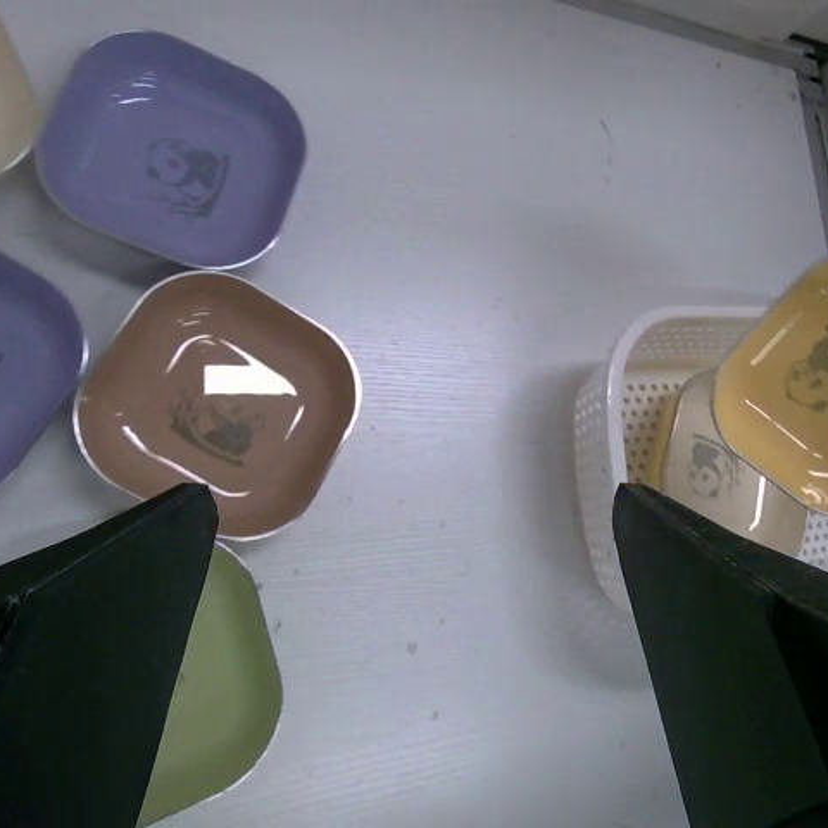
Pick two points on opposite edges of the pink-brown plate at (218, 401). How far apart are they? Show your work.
True size ≈ 14.2 cm
Edges: (112, 343), (326, 470)
Size in pixels = √((326 - 112)² + (470 - 343)²) = 249 px
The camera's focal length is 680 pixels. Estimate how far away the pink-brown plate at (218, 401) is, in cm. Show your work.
Distance = focal length · true size / size in pixels = 680 · 14.2 / 249 = 38.8 cm
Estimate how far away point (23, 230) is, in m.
0.399
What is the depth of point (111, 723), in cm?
10.5
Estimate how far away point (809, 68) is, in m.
0.724
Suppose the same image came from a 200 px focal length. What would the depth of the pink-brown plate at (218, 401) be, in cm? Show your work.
Distance = focal length · true size / size in pixels = 200 · 14.2 / 249 = 11.4 cm
